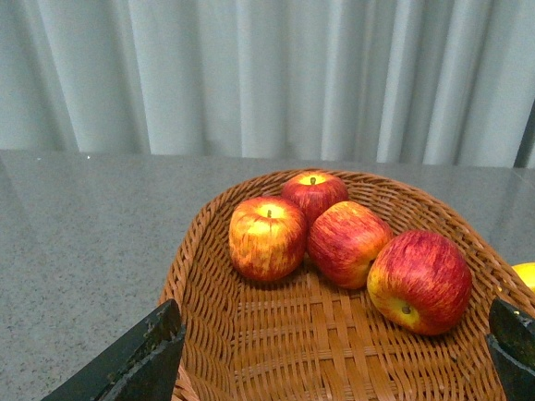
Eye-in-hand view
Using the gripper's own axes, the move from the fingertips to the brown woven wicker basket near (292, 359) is 1.1 centimeters left, 13.7 centimeters down and 9.7 centimeters forward.
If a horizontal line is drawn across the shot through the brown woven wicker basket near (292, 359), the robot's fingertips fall above it.
